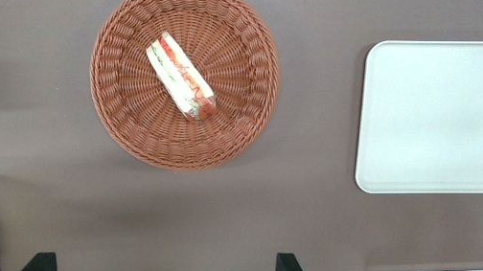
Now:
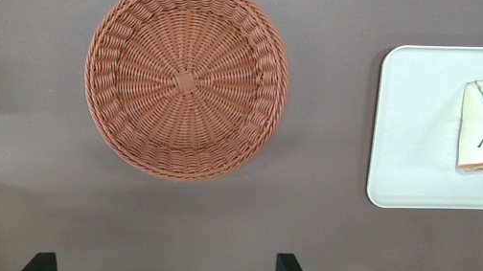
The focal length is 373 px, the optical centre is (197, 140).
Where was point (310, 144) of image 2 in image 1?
[301, 134]
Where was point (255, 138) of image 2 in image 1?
[249, 129]
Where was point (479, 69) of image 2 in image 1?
[455, 62]
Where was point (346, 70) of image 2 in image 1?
[333, 64]
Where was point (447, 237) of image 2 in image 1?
[431, 220]
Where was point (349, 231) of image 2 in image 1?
[340, 216]
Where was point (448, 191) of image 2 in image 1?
[432, 176]
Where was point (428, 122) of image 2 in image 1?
[411, 111]
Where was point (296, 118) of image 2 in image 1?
[288, 110]
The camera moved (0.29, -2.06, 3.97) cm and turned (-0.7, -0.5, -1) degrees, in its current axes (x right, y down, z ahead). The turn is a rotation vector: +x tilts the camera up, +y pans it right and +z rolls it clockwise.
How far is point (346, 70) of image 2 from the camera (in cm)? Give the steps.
In image 1: (333, 64)
Lens distortion: small
With the camera's turn undone = (333, 64) rotated by (0.7, 0.5, 1) degrees = (338, 61)
Parallax in y = 61 − 70 = -9 px, too small to triangulate
Estimated depth ≈ 58.3 cm
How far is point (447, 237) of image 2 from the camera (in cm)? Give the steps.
In image 1: (431, 220)
Lens distortion: small
With the camera's turn undone = (431, 220) rotated by (0.7, 0.5, 1) degrees = (434, 220)
Parallax in y = 220 − 237 = -17 px
Pixels from centre = 220 − 140 = 80 px
Depth = (focal length × move down − pixels from centre × move ahead) / parallax = (373 × (-2.06) − 80 × 3.97) / (-17) = (-768.38 − 317.6) / (-17) = -1085.98 / (-17) = 63.9 cm
